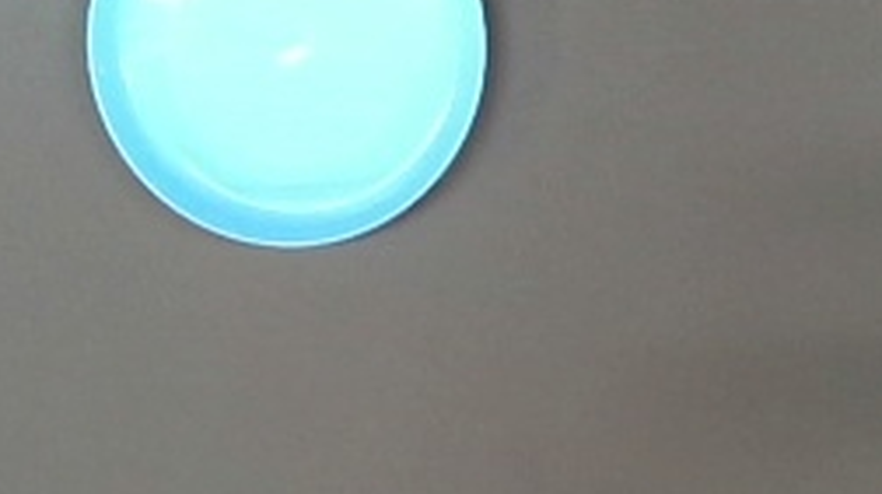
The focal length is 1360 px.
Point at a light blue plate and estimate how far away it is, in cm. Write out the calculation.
Pixel: (285, 22)
Edges: (89, 45), (484, 45)
Size in pixels = 484 − 89 = 395 px
Actual size ≈ 18.3 cm
Depth = focal length × actual size ÷ size in pixels = 1360 × 18.3 ÷ 395 = 63.0 cm
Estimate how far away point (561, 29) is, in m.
0.630
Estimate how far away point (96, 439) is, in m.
0.674
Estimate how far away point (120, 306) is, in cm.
66.2
